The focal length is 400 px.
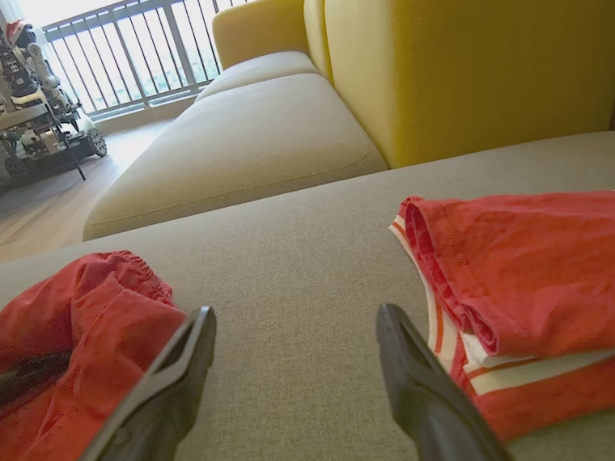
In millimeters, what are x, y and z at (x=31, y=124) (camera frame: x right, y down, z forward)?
(-1778, -689, 2523)

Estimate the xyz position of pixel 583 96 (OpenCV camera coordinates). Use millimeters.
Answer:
(352, -171, 531)

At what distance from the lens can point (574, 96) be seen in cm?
53.1

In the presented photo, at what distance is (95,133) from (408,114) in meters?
2.698

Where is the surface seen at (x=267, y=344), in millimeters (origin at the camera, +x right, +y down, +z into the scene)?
(-24, 71, 246)

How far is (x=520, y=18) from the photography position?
1.630 feet

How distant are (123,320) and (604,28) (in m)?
0.606

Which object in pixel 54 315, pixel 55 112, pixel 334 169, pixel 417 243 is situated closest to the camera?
pixel 54 315

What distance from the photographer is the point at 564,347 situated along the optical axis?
0.177 m

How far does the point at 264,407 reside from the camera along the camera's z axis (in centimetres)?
20.9

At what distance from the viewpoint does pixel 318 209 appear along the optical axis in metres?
0.397

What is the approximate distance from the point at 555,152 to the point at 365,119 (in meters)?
0.460

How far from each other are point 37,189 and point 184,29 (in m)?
1.775

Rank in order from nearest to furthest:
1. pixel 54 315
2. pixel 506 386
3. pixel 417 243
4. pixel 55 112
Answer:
1. pixel 506 386
2. pixel 54 315
3. pixel 417 243
4. pixel 55 112

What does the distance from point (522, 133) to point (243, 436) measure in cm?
53.7

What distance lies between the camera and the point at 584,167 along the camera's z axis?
0.375m

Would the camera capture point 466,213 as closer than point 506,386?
No

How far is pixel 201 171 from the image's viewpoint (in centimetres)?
69.6

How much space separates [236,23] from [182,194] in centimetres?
212.0

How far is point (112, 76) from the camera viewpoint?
11.088 ft

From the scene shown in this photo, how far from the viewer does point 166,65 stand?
337.1cm

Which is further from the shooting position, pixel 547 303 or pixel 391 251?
pixel 391 251

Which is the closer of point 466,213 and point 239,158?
point 466,213
